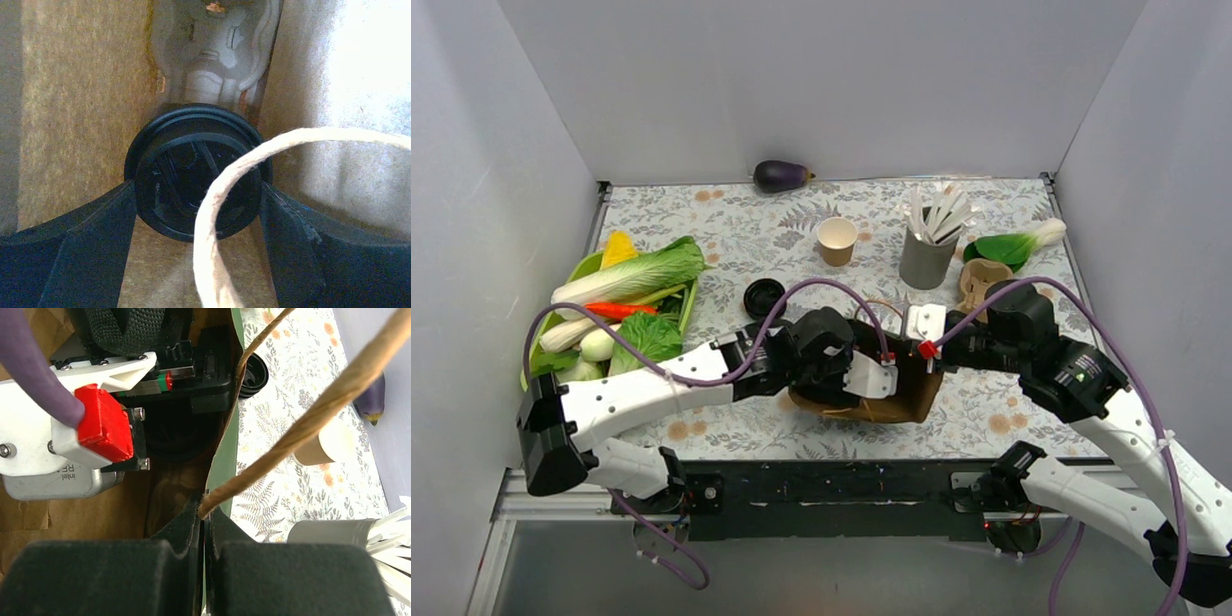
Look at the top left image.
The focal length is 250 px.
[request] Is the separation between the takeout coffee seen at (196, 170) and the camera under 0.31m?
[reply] yes
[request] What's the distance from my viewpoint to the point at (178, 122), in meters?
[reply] Maybe 0.14m.
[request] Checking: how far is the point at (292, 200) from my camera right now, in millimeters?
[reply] Estimated at 112mm.
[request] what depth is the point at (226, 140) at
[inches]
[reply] About 5in.
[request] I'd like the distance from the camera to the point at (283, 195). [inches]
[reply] I'd estimate 5in.
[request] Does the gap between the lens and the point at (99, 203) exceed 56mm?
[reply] yes
